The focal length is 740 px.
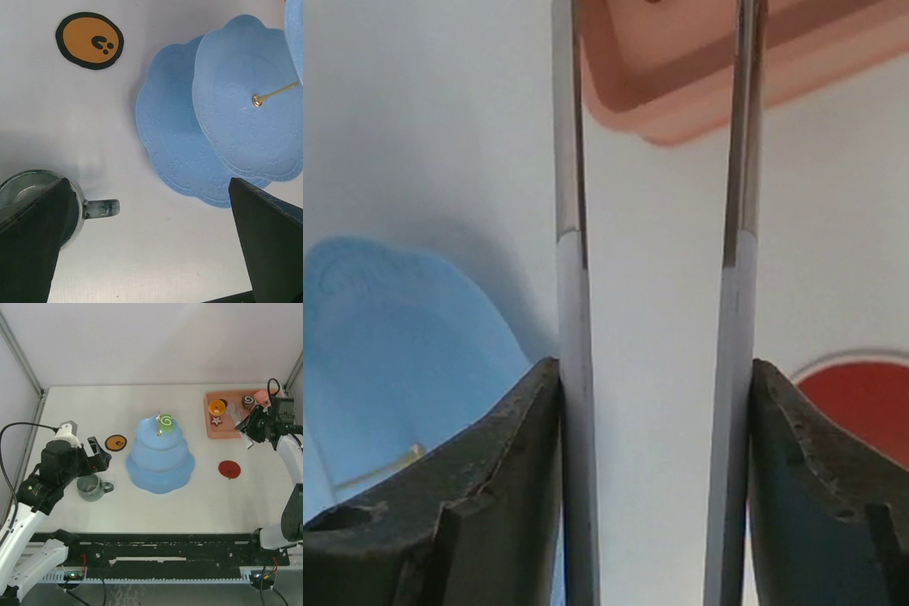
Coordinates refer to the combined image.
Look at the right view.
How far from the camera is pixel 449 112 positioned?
38.0 cm

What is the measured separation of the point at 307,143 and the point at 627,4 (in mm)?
251

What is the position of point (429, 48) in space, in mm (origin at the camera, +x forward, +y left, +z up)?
(381, 89, 129)

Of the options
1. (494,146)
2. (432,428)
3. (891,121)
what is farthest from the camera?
(432,428)

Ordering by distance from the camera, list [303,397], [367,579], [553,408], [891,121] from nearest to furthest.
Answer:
1. [367,579]
2. [553,408]
3. [891,121]
4. [303,397]

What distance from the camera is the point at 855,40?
225 mm

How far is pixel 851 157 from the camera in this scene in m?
0.26

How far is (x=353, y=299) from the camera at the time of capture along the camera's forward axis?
435 mm

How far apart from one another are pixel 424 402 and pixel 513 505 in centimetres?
35.1

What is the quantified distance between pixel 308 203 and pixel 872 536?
0.45 meters

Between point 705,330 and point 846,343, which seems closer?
point 846,343

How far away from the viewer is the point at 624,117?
27.6 cm

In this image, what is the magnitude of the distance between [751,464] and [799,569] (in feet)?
0.14

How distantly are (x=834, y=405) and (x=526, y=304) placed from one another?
160mm

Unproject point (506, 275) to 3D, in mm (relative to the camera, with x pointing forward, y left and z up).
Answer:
(377, 49, 14)

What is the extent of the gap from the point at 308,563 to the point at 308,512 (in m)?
0.31

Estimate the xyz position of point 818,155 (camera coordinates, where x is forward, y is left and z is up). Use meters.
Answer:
(0.271, -0.080, 0.055)

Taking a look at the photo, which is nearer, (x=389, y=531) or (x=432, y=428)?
(x=389, y=531)

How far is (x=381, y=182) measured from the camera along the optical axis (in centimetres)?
42.1

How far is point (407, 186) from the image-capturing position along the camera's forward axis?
1.341ft

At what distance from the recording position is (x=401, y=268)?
40.5cm

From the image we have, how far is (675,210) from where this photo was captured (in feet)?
1.02
